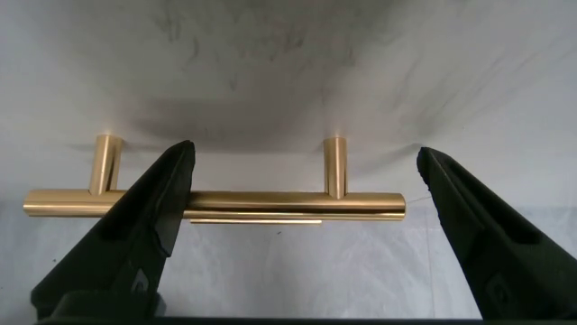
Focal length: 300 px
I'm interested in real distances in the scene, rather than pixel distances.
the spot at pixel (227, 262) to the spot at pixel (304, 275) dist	13 cm.
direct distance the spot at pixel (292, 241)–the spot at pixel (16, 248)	48 cm.
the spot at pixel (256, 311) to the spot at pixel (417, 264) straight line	30 cm.
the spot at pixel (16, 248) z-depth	51 cm.
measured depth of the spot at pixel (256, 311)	49 cm.
